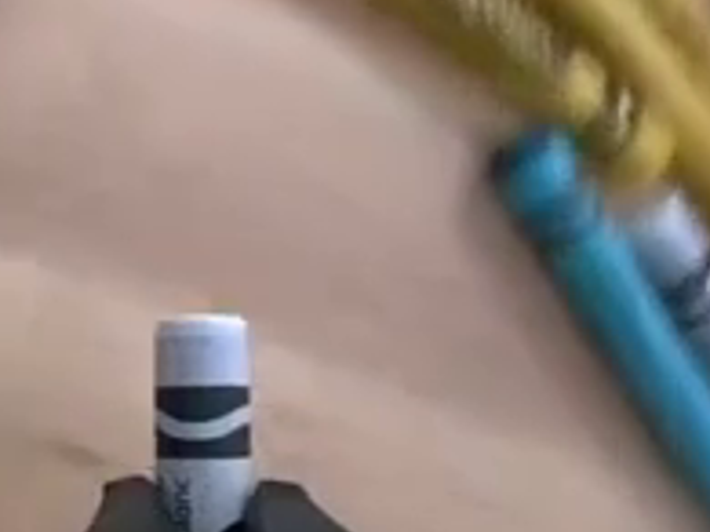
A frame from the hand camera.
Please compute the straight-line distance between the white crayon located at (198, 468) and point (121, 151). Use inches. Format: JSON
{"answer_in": 2.3}
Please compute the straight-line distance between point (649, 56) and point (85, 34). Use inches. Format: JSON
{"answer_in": 3.0}
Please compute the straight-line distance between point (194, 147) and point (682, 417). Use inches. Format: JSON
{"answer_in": 2.8}
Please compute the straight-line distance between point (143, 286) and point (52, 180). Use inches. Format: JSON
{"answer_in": 0.7}
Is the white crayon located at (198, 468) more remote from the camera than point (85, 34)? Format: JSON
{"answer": false}
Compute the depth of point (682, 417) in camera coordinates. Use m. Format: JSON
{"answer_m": 0.162}
